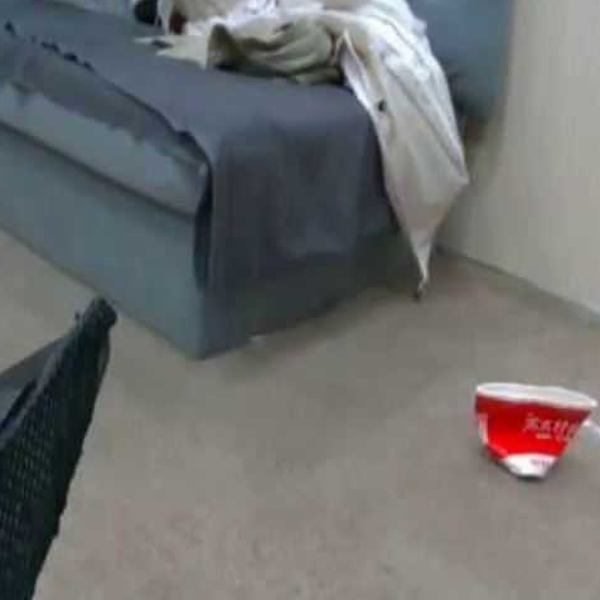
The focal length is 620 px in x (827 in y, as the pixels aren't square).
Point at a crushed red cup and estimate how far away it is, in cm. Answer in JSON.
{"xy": [530, 425], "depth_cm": 76.8}
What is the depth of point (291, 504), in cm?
69.0
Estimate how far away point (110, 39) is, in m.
1.163
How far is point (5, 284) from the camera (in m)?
1.055
